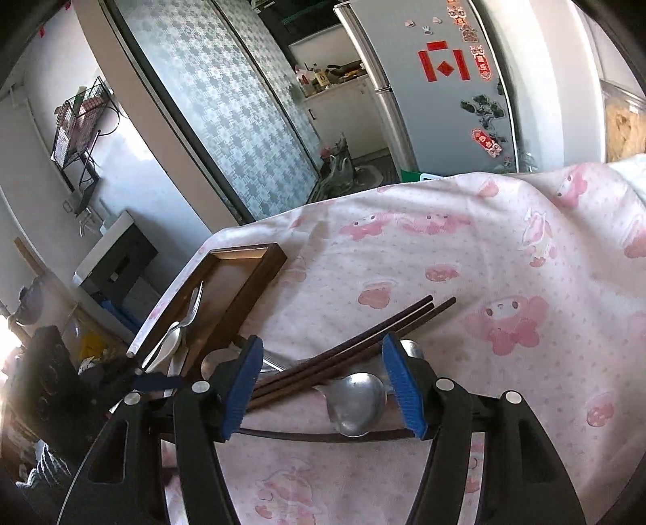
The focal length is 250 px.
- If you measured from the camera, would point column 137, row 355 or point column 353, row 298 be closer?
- Point column 353, row 298.
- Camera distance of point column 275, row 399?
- Around 182 mm.
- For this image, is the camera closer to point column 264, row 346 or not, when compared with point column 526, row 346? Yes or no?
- No.
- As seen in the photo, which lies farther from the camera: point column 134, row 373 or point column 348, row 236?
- Point column 348, row 236.
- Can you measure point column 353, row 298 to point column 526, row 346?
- Around 157 mm.
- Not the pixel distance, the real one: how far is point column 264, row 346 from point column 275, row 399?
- Around 63 mm.
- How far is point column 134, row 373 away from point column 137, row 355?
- Around 174 mm.
